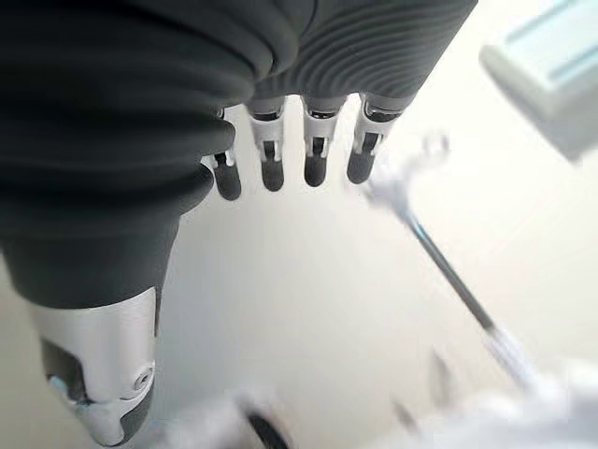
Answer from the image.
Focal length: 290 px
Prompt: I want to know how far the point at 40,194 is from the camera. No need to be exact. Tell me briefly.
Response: Along the camera's viewing axis, the point at 40,194 is 5 cm out.

